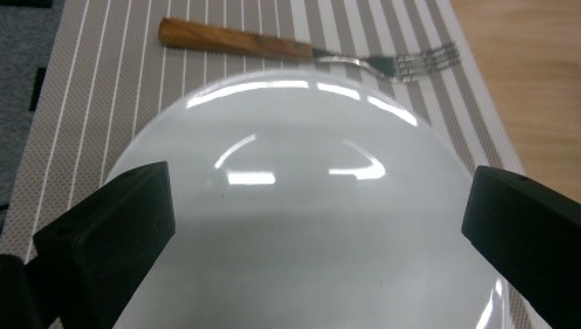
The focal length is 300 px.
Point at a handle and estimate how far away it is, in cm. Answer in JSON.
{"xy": [184, 34], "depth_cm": 18.3}
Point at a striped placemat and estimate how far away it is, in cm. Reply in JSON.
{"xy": [118, 77], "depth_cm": 17.9}
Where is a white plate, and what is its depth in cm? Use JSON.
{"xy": [321, 181], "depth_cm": 17.1}
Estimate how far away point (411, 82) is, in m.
0.219
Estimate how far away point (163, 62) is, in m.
0.188
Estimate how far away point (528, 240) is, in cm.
7.0
